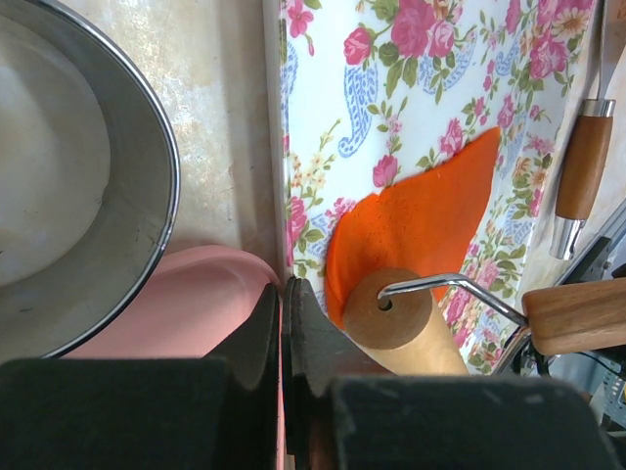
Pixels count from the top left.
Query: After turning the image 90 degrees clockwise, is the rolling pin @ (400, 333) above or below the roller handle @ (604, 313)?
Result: above
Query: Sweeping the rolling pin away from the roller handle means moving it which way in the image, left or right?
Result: left
